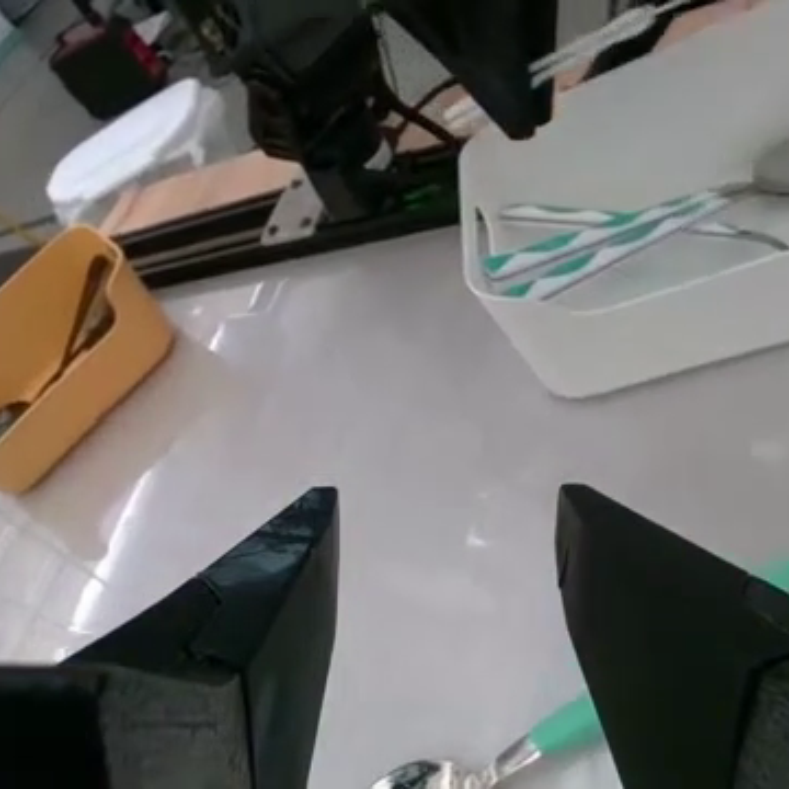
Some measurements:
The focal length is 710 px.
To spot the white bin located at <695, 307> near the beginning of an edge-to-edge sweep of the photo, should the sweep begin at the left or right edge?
Right.
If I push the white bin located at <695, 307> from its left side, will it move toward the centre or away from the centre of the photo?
Away from the centre.
